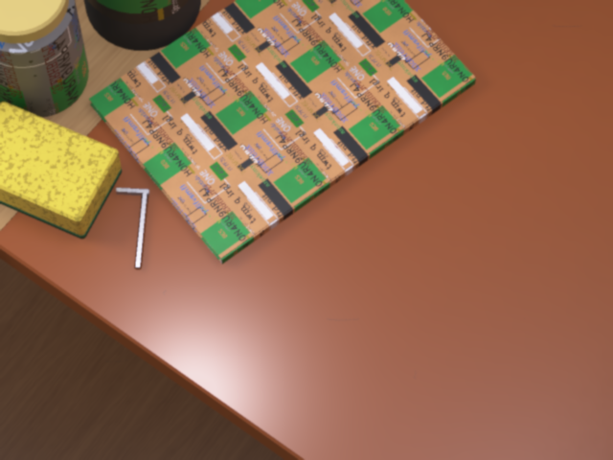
- distance camera to the sponge at pixel x=54, y=172: 1.22 metres.
- the book at pixel x=277, y=106 z distance from camera: 1.27 metres.
- depth of point x=23, y=290: 2.19 metres.
- 3D distance between the book at pixel x=277, y=106 and the hex key at pixel x=142, y=220: 0.13 metres.
- the hex key at pixel x=142, y=220 camera distance: 1.23 metres.
